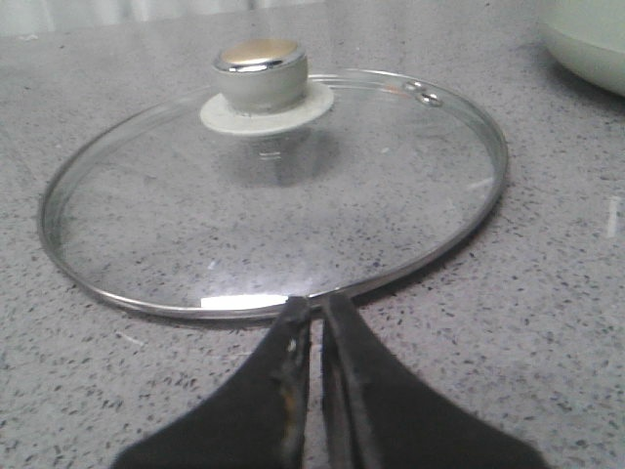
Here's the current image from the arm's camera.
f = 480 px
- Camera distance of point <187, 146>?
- Point <187, 146> sits about 0.309 m away.
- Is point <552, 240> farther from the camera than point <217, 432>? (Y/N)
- Y.
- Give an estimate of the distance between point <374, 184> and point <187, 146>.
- About 0.130 m.
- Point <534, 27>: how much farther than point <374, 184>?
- Looks like 0.176 m.
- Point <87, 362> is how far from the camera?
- Somewhere near 0.174 m.
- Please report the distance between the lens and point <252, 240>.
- I'd estimate 0.221 m.
